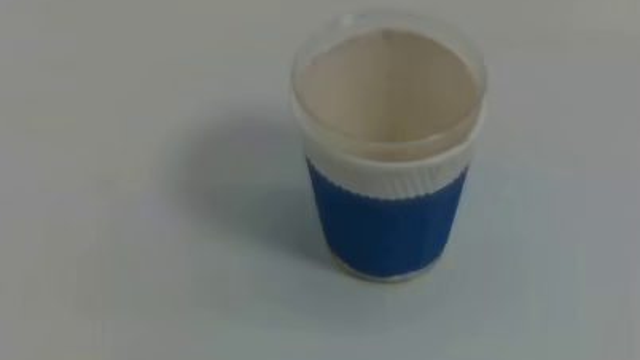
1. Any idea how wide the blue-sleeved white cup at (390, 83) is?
63 millimetres
